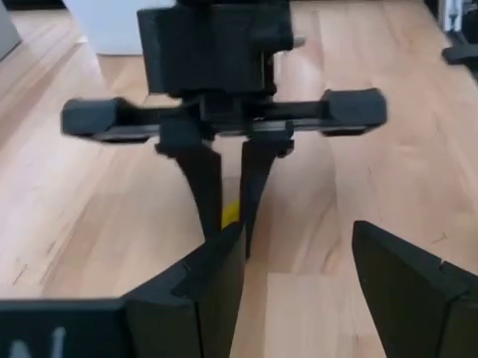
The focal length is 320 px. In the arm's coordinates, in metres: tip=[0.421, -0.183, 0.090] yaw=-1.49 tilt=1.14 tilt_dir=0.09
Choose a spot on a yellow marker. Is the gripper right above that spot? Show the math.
Yellow marker: at (231, 212)
Going straight down, the gripper lands at: (293, 336)
Error right in the image ~ -0.040 m
Error up in the image ~ 0.079 m
Image right, in the arm's axes = (cos(yaw), sin(yaw)) = (cos(-1.49), sin(-1.49)) = (0.081, -0.997)
Image up, in the arm's axes = (-sin(yaw), cos(yaw)) = (0.997, 0.081)
Move = error right * image right + error up * image up = -0.040 * (0.081, -0.997) + 0.079 * (0.997, 0.081) = (0.076, 0.046) m
Target = tip + move = (0.421, -0.183) + (0.076, 0.046) = (0.497, -0.137) m
Length of the move = sqrt(0.076**2 + 0.046**2) = 0.089 m
Lined up (within 0.02 m)? 0.089 >= 0.02, so no
